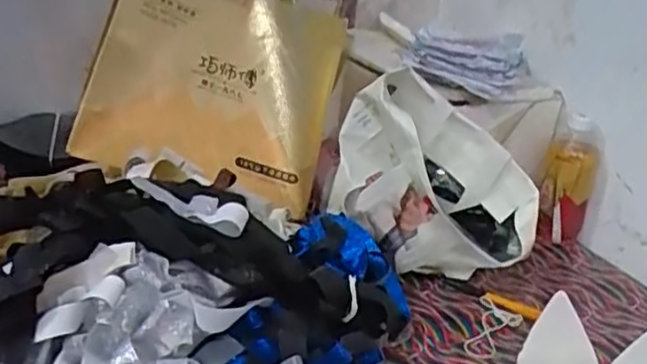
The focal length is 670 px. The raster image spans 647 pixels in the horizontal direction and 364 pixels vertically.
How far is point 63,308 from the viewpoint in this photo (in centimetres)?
53.2

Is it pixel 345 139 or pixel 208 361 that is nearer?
pixel 208 361

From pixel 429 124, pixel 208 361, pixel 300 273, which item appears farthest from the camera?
pixel 429 124

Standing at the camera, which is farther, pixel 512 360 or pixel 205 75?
pixel 205 75

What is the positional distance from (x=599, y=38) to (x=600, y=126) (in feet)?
0.451

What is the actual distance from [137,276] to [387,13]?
90.9cm

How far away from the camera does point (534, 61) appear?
1086mm

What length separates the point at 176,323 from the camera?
1.798 feet

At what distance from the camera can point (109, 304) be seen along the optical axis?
52.9cm

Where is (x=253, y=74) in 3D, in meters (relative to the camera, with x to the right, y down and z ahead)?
(-0.105, -0.162, 1.015)

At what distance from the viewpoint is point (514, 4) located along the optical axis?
120.6 centimetres

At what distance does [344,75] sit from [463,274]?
0.391 m

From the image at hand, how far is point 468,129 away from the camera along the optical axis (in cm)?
87.0

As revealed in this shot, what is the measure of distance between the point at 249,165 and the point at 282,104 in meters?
0.104

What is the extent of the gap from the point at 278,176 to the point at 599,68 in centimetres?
50.8

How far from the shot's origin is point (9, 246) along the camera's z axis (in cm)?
58.3

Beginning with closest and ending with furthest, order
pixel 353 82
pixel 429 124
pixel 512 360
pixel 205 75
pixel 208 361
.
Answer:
1. pixel 208 361
2. pixel 512 360
3. pixel 429 124
4. pixel 205 75
5. pixel 353 82

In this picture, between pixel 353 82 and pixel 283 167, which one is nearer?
pixel 283 167

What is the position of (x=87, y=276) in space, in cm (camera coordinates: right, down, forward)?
(-19.3, 7.7, 55.0)

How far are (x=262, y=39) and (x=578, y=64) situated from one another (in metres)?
0.491

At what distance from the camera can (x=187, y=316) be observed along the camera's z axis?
1.833ft

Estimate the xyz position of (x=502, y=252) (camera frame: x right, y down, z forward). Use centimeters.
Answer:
(23.9, 9.4, 90.0)

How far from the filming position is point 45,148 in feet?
3.199
